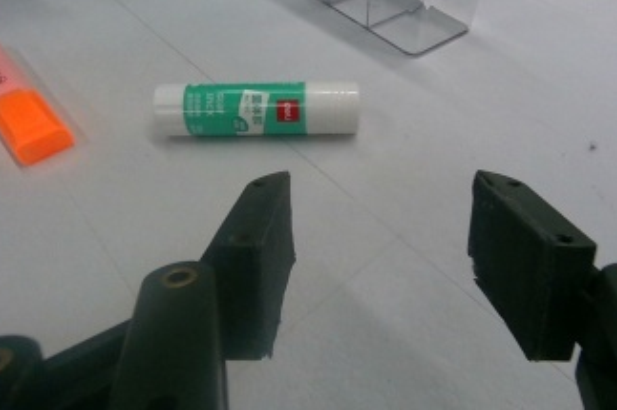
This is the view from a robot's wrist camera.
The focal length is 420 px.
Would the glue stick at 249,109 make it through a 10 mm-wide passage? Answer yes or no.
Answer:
No
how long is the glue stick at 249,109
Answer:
About 9.4 cm
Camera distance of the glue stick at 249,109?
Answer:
About 19.3 cm
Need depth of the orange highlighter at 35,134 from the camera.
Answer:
About 19.1 cm
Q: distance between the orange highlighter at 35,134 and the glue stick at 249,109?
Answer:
About 10.0 cm
